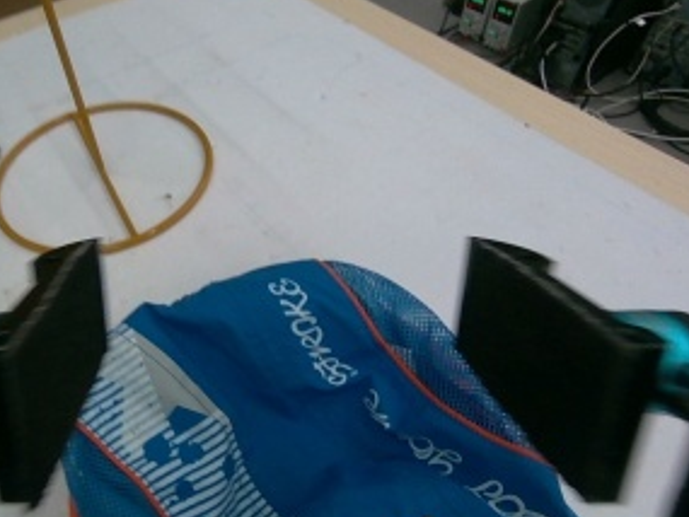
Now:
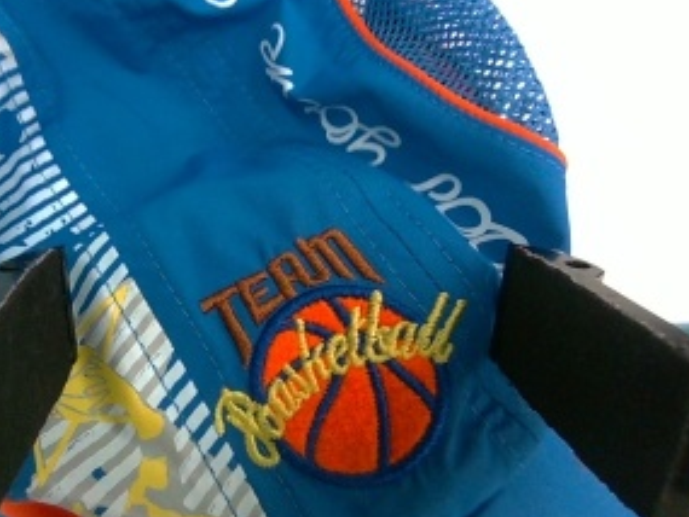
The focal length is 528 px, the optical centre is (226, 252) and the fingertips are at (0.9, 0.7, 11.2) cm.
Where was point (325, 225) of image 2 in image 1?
[421, 515]
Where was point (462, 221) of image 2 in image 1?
[507, 509]
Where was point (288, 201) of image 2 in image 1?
[397, 499]
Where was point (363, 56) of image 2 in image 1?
[428, 406]
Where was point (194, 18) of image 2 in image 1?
[323, 391]
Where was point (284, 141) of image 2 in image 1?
[388, 457]
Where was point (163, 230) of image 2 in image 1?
out of view
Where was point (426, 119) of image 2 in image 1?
[475, 445]
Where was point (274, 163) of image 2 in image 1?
[385, 474]
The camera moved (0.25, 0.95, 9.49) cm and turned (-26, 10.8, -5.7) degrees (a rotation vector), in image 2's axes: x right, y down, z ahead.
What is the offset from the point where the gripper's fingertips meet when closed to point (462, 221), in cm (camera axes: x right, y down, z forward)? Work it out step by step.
Same point in image 1: (507, 509)
Lens distortion: small
With the camera's turn undone = (507, 509) rotated by (26, -10.8, 5.7) degrees = (356, 261)
Parallax in x = 356 - 462 = -106 px
Pixels from centre = 356 - 226 = 130 px
Depth = (focal length * move right - pixels from centre * move ahead) / parallax = (528 * 0.25 - 130 * 9.49) / (-106) = (132 - 1233.7) / (-106) = -1101.7 / (-106) = 10.4 cm
Right of the camera = (x - centre x) * depth / focal length = (462 - 226) * 10.4 / 528 = 4.6 cm
Down from the camera = (y - centre y) * depth / focal length = (221 - 252) * 10.4 / 528 = -0.6 cm
Offset = (right, down, depth) - fingertips = (4.6, -0.6, 10.4) - (0.9, 0.7, 11.2) = (3.7, -1.3, -0.8) cm
Is that point where the fingertips would close? maybe
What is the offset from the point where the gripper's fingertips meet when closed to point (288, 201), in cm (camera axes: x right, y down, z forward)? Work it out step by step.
Same point in image 1: (397, 499)
Lens distortion: too large to triangulate
Depth by eye ≈ 10.0 cm
Right of the camera = (x - centre x) * depth / focal length = (288 - 226) * 10.0 / 528 = 1.2 cm
Down from the camera = (y - centre y) * depth / focal length = (201 - 252) * 10.0 / 528 = -1.0 cm
Offset = (right, down, depth) - fingertips = (1.2, -1.0, 10.0) - (0.9, 0.7, 11.2) = (0.3, -1.7, -1.2) cm
Is that point where the fingertips would close? no
